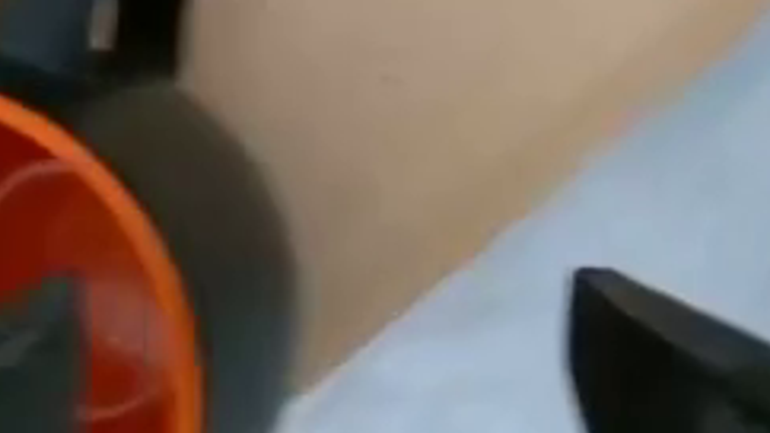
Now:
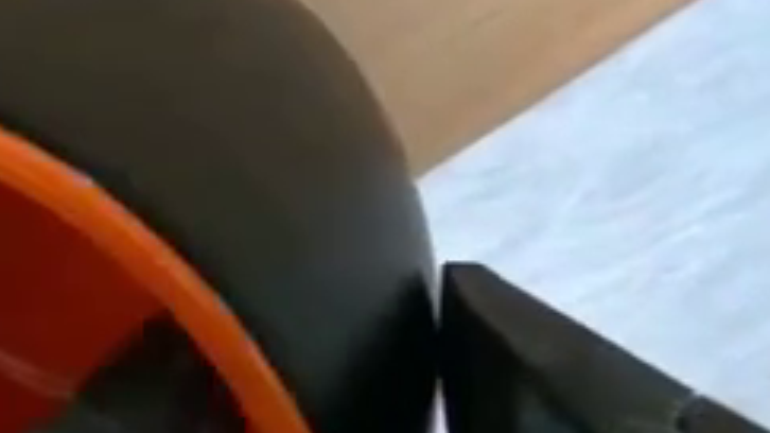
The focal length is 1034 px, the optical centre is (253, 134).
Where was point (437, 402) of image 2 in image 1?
on the gripper
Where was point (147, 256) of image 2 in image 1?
moved
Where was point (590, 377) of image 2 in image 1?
on the gripper
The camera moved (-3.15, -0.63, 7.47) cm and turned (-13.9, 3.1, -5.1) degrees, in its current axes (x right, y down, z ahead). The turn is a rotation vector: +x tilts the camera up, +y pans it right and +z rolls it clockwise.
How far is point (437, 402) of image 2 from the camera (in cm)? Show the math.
In image 1: it moves with the camera, so can't triangulate
Depth by eye ≈ 10.1 cm
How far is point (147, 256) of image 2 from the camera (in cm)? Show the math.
In image 1: it moved, so can't triangulate
Depth by eye ≈ 7.0 cm
